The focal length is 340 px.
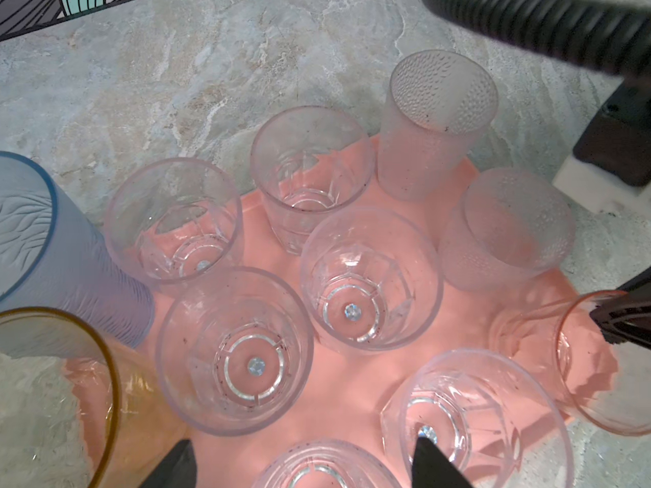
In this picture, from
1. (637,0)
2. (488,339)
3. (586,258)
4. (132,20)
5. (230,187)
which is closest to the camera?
(230,187)

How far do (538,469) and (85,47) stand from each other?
0.547 meters

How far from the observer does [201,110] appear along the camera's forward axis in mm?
361

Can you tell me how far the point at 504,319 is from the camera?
0.292m

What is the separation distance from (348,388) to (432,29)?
0.407 meters

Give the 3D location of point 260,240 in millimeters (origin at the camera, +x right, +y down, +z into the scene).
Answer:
(-59, -2, 304)

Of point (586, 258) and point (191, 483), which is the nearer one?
point (191, 483)

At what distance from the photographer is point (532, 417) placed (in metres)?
0.198

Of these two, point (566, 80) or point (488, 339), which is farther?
point (566, 80)

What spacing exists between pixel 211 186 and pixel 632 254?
0.369 metres

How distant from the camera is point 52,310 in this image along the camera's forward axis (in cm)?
12.9

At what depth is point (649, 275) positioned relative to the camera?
197 millimetres

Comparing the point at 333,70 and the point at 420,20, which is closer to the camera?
the point at 333,70

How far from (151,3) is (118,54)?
8.8 centimetres

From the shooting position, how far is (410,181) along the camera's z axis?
0.301 meters

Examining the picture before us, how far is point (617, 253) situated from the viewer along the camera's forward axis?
326mm

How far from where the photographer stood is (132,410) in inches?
5.03

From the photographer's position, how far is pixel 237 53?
39.8cm

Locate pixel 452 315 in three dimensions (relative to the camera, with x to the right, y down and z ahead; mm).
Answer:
(103, 56, 289)

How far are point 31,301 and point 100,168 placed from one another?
0.226m

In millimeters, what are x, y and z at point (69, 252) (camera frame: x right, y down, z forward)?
(-121, 4, 154)

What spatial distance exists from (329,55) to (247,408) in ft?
1.188

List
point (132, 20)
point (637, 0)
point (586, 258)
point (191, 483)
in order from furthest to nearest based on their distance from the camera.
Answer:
point (637, 0)
point (132, 20)
point (586, 258)
point (191, 483)
